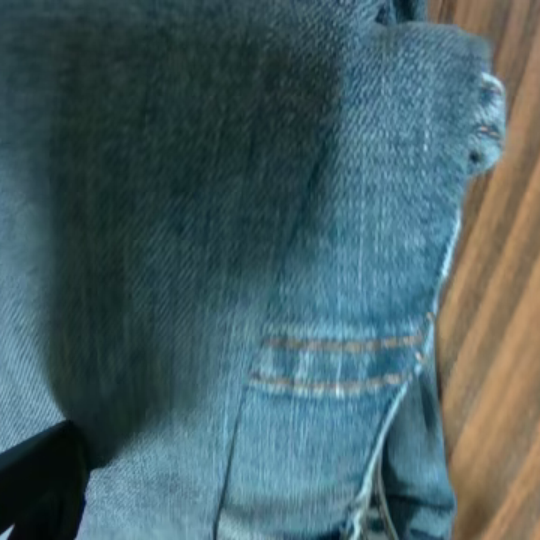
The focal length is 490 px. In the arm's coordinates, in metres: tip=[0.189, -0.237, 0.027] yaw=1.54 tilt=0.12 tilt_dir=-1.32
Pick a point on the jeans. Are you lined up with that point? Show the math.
Jeans: at (165, 174)
Spot straight below the gripper: (332, 446)
Gap right in the image ≈ -0.023 m
Gap up in the image ≈ 0.055 m
Image right, in the arm's axes = (cos(yaw), sin(yaw)) = (cos(1.54), sin(1.54)) = (0.031, 1.000)
Image up, in the arm's axes = (-sin(yaw), cos(yaw)) = (-1.000, 0.031)
Move = gap right × image right + gap up × image up = -0.023 × (0.031, 1.000) + 0.055 × (-1.000, 0.031) = (-0.056, -0.021) m
Goal = tip + move = (0.189, -0.237) + (-0.056, -0.021) = (0.133, -0.258) m
Length of the move = √((-0.056)² + (-0.021)²) = 0.060 m
Lined up (within 0.02 m)? 0.060 ≥ 0.02, so no
